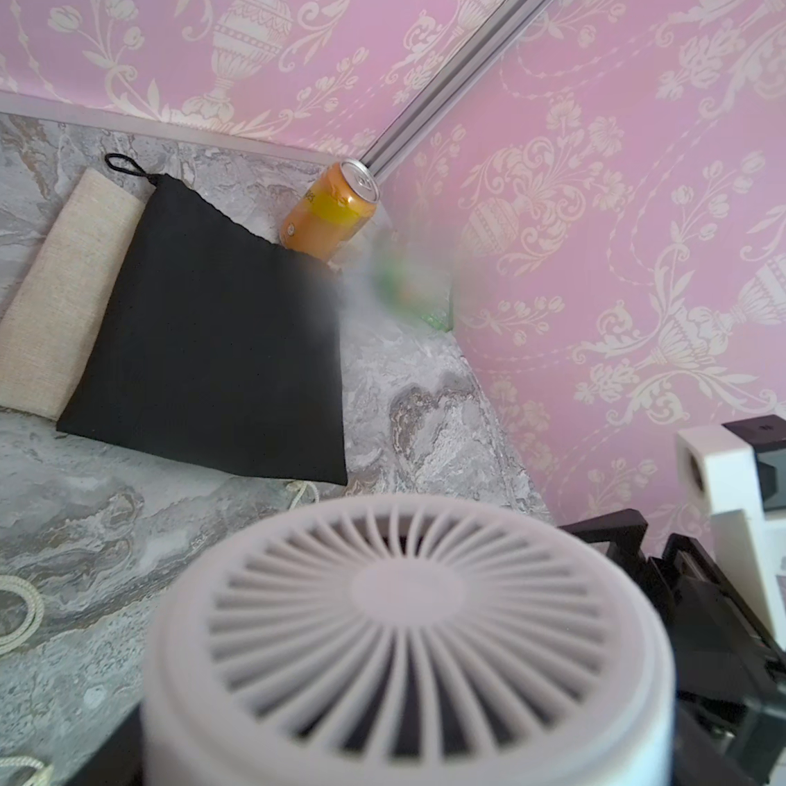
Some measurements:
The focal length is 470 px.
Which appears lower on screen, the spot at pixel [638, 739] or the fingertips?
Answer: the spot at pixel [638, 739]
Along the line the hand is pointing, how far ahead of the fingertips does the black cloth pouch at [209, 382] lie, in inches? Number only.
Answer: 10.5
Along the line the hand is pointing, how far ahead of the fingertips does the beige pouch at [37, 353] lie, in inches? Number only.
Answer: 8.5
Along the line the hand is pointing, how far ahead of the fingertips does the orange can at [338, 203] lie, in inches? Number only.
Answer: 17.1
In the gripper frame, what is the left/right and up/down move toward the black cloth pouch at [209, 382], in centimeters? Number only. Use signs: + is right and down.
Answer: [-15.6, 9.1]
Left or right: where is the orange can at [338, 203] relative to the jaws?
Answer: left
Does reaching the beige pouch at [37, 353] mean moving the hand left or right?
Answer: left
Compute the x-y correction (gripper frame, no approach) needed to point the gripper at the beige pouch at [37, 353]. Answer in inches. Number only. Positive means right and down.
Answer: [-9.5, 1.7]
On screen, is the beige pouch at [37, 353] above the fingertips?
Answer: yes
